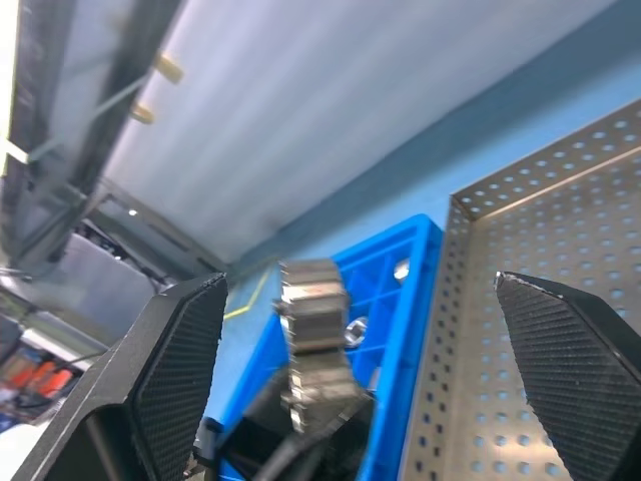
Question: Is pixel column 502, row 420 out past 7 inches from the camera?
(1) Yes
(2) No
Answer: 1

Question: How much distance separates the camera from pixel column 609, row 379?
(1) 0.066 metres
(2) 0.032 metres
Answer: 1

